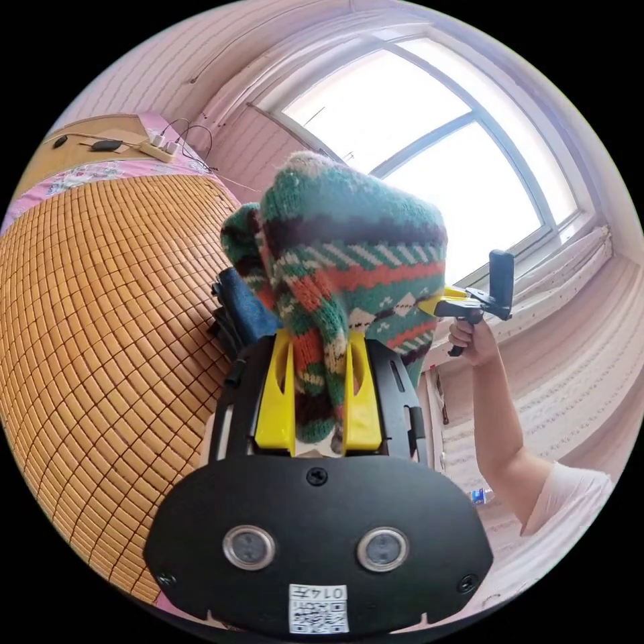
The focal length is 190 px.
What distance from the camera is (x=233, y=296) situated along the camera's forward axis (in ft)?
0.86

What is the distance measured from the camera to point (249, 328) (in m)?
0.27
